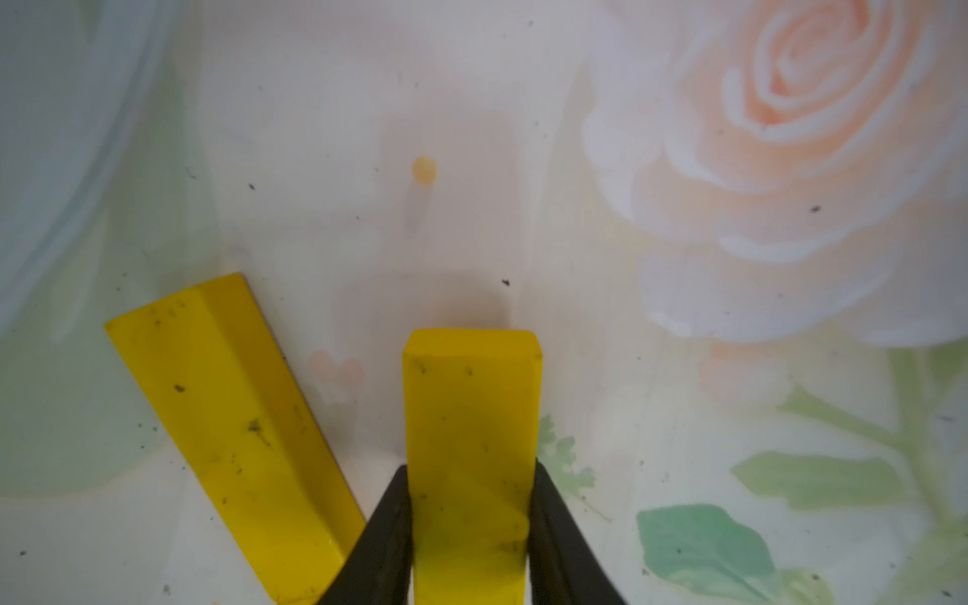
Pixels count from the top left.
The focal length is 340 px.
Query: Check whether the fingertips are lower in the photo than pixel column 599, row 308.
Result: Yes.
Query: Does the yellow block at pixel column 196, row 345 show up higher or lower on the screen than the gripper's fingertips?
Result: Higher.
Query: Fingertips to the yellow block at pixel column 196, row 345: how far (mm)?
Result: 79mm.
